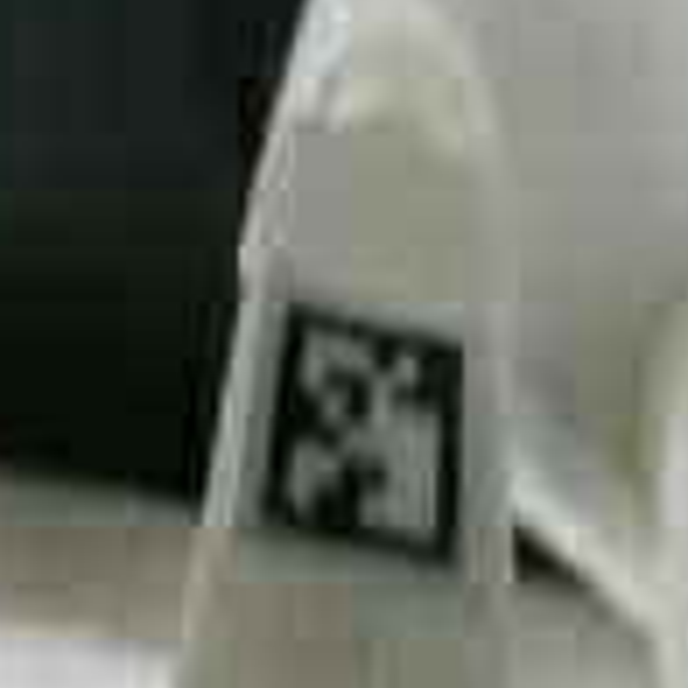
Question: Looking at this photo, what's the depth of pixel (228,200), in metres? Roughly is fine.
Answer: Depth: 0.19 m.

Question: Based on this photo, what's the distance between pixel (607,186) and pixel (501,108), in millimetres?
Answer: Roughly 19 mm.

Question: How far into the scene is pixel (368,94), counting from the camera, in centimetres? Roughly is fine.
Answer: Somewhere near 15 cm.

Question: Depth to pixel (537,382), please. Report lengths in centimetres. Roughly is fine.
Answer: Pixel (537,382) sits about 19 cm away.

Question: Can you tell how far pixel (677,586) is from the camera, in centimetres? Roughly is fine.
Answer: Its depth is about 16 cm.

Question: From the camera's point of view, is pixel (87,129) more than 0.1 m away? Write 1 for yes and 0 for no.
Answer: 1

